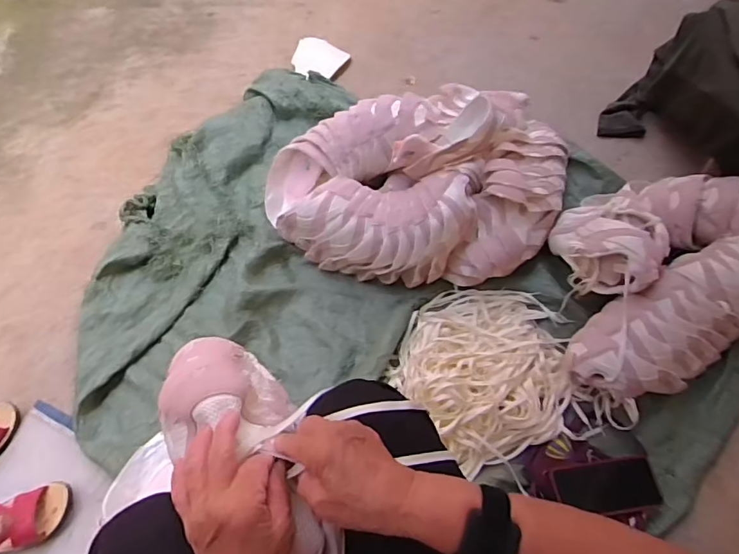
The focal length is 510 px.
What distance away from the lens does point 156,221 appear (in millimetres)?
1145

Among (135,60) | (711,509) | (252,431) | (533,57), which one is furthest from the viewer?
(135,60)

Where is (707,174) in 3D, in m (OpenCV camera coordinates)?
(0.698, -0.211, 1.031)

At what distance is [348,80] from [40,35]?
934mm

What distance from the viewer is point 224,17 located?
1532 mm

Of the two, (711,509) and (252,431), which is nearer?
(252,431)

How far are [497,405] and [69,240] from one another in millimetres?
978

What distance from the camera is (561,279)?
3.333ft

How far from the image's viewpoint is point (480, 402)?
3.060ft

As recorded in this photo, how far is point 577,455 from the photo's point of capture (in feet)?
2.838

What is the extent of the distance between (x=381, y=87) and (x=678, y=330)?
0.898m

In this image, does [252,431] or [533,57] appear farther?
[533,57]

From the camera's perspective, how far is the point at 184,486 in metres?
0.398

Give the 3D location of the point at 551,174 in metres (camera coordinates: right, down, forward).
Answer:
(0.365, -0.205, 1.010)

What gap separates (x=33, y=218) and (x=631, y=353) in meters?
1.279

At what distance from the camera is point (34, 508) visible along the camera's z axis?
0.846 m

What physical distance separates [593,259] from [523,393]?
279mm

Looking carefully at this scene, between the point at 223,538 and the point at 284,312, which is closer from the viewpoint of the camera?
the point at 223,538

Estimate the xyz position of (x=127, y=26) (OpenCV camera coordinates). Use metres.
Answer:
(-0.714, -0.741, 1.527)

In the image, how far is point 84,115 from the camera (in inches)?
53.92

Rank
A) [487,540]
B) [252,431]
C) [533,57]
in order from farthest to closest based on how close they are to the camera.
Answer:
[533,57], [252,431], [487,540]

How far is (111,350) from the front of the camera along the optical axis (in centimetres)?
100.5

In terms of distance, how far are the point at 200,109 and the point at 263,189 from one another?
0.354m
